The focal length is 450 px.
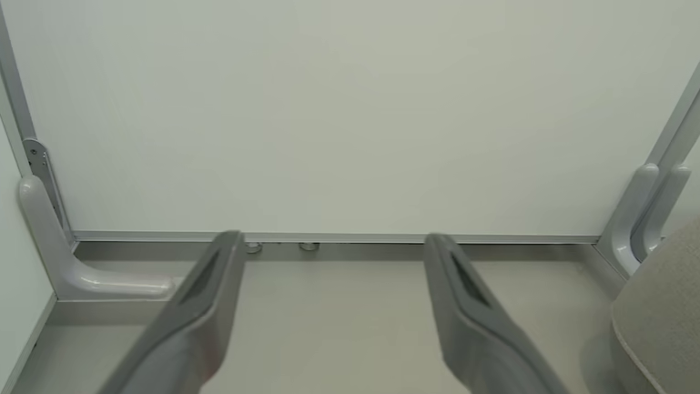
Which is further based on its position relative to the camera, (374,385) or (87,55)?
(374,385)

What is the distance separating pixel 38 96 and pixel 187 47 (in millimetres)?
208

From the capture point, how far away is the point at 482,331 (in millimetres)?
77

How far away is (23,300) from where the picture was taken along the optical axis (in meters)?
0.479

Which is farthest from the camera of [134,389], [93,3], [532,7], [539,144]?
[539,144]

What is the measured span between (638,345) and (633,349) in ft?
0.038

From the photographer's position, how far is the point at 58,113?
56.4 centimetres

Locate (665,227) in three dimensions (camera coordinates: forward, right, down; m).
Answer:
(0.866, 0.605, 0.059)

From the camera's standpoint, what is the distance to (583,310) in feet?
2.602

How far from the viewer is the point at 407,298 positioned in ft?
2.501

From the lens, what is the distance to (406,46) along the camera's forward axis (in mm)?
600

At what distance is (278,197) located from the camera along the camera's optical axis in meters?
0.696

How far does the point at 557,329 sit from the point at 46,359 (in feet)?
2.572

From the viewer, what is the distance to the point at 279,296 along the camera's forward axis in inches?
28.57

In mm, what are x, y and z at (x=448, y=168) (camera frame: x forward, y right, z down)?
(718, 157, -45)

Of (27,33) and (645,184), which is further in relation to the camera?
(645,184)

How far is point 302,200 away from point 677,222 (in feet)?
2.347

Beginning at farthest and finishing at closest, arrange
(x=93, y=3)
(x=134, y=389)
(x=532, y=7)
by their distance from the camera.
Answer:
(x=532, y=7), (x=93, y=3), (x=134, y=389)

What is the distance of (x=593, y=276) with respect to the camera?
0.876 meters

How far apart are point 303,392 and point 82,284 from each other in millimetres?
329

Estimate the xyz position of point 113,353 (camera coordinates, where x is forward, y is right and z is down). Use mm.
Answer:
(587, -331, 219)

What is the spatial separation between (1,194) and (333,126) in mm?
414

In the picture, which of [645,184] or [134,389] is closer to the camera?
[134,389]
